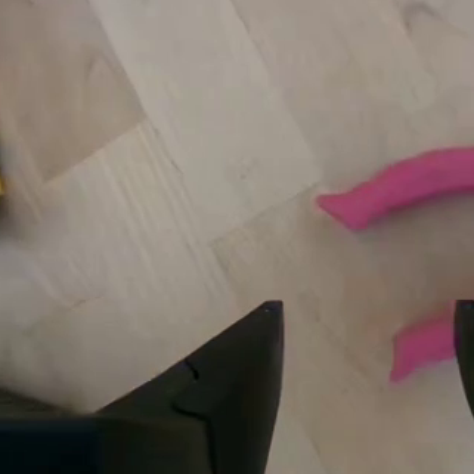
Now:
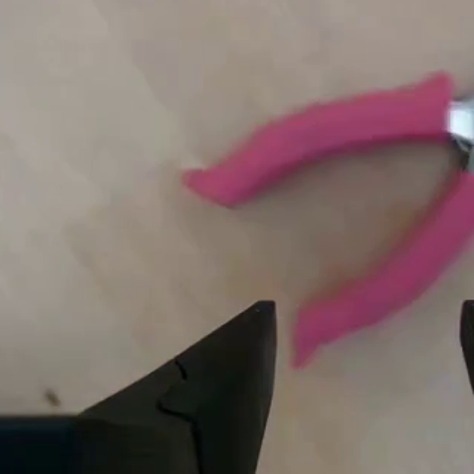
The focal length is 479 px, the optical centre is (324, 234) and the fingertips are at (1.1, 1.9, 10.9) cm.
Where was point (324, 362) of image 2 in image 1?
[422, 381]
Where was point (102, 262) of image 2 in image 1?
[241, 272]
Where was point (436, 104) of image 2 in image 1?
out of view
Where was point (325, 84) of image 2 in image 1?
[453, 135]
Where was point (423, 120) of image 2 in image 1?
out of view
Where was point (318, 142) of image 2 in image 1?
[442, 182]
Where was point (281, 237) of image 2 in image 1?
[401, 265]
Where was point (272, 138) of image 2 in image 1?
[401, 173]
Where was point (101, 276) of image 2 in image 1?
[238, 285]
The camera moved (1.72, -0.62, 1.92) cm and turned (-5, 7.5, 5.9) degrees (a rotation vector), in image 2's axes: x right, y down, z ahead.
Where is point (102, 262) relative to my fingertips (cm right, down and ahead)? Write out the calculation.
Match in image 1: (241, 272)
Lens distortion: small
Without the rotation = (241, 272) rotated by (5, -7.5, -5.9) degrees = (177, 243)
Parallax in x = 177 - 102 = 75 px
Pixels from centre = 177 - 324 = -147 px
Depth = (focal length · move right - pixels from centre · move ahead) / parallax = (479 · 1.72 - (-147) · 1.92) / 75 = (823.88 - (-282.24)) / 75 = 1106.12 / 75 = 14.7 cm
Right of the camera = (x - centre x) · depth / focal length = (102 - 324) · 14.7 / 479 = -6.8 cm
Down from the camera = (y - centre y) · depth / focal length = (262 - 234) · 14.7 / 479 = 0.9 cm
Offset = (right, down, depth) - fingertips = (-6.8, 0.9, 14.7) - (1.1, 1.9, 10.9) = (-7.9, -1.0, 3.8) cm
Would closing now pinch that exact spot? no
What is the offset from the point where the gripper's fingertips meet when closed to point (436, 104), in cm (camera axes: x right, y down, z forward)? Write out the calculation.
Match in image 1: out of view, so can't triangulate
Depth by eye ≈ 13.6 cm
Right of the camera = (x - centre x) · depth / focal length = (436 - 324) · 13.6 / 479 = 3.2 cm
Down from the camera = (y - centre y) · depth / focal length = (104 - 234) · 13.6 / 479 = -3.7 cm
Offset = (right, down, depth) - fingertips = (3.2, -3.7, 13.6) - (1.1, 1.9, 10.9) = (2.1, -5.6, 2.7) cm
Would closing now pinch that exact spot? no
